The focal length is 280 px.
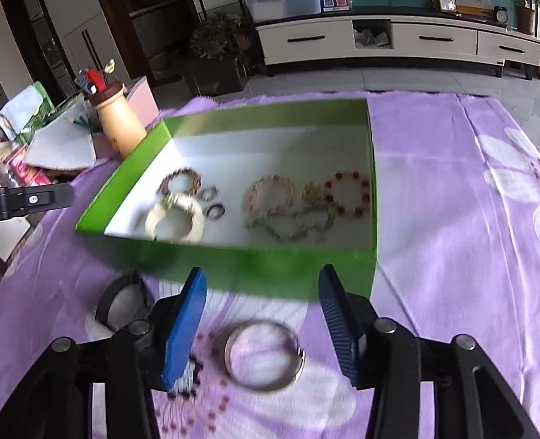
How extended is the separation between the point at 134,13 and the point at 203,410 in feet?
11.063

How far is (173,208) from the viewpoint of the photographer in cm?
29.2

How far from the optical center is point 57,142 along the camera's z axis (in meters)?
0.438

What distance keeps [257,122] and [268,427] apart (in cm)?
31.9

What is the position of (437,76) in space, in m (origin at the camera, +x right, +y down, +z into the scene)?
(1.051, -0.868, 1.361)

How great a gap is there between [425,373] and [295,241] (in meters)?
0.203

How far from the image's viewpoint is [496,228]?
0.213 meters

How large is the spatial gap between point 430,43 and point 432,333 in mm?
1822

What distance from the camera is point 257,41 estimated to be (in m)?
1.629

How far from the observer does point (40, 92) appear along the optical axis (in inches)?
19.71

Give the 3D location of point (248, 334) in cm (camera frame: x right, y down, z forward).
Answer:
(-1.7, 9.2, 21.3)

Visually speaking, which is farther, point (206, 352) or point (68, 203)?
point (206, 352)

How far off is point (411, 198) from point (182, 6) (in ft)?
12.946

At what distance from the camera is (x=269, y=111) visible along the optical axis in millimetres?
319

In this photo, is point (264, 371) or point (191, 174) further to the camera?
point (191, 174)

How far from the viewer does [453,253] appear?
0.700ft

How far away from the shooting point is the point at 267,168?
0.347 meters

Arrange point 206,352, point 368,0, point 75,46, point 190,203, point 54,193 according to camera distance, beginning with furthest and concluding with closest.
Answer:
point 75,46, point 368,0, point 190,203, point 206,352, point 54,193

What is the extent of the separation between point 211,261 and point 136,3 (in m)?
4.046

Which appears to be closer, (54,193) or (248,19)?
(54,193)

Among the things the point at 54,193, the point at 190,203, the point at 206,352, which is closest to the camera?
the point at 54,193

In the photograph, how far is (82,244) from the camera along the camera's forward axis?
331mm

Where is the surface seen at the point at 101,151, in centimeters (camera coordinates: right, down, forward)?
(-32.7, -12.8, 46.5)
